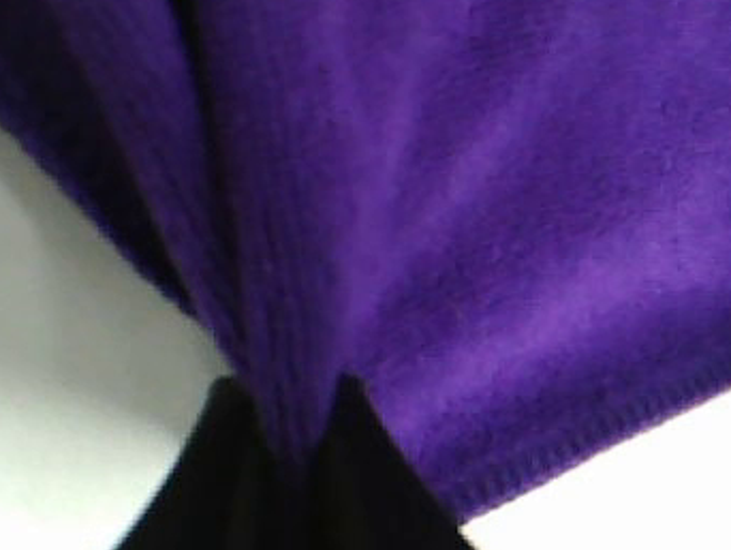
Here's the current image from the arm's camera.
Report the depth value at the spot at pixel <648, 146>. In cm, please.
about 14.5 cm
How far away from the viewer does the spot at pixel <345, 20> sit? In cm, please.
about 11.3 cm
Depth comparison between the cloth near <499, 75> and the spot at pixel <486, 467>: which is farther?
the spot at pixel <486, 467>
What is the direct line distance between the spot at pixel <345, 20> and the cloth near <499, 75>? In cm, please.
about 2.4 cm
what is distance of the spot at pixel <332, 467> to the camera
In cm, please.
about 9.7 cm
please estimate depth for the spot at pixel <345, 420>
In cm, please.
about 10.6 cm
